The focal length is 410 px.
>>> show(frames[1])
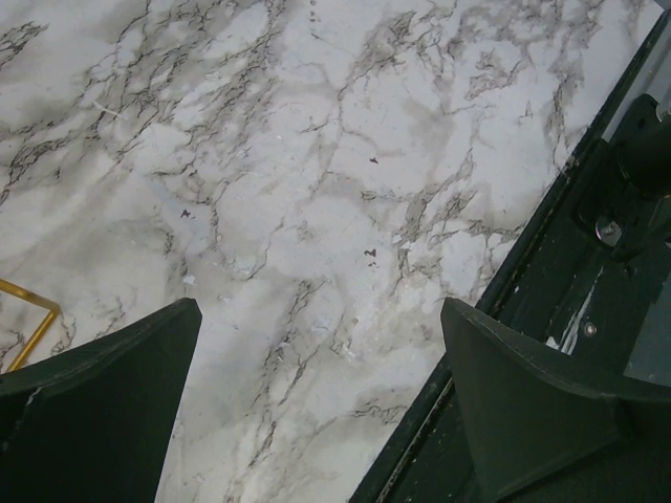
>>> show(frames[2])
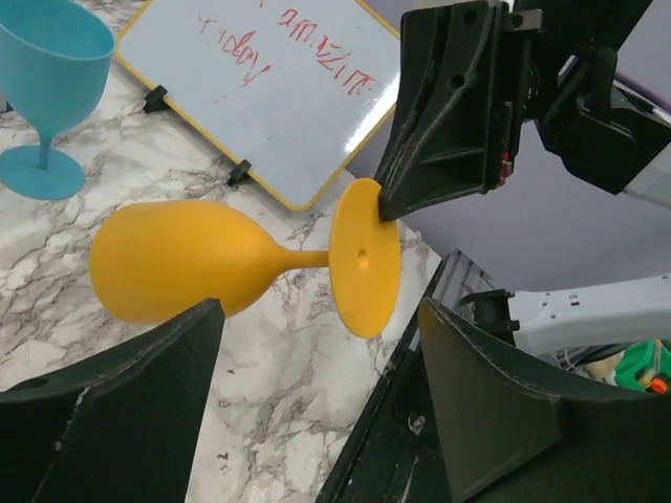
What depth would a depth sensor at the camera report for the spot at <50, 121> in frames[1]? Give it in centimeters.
27.6 centimetres.
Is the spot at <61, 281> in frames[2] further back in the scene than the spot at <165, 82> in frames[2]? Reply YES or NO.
NO
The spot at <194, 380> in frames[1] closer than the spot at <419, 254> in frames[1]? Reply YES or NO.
YES
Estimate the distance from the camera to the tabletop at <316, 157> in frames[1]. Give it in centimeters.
The tabletop at <316, 157> in frames[1] sits about 32.5 centimetres away.
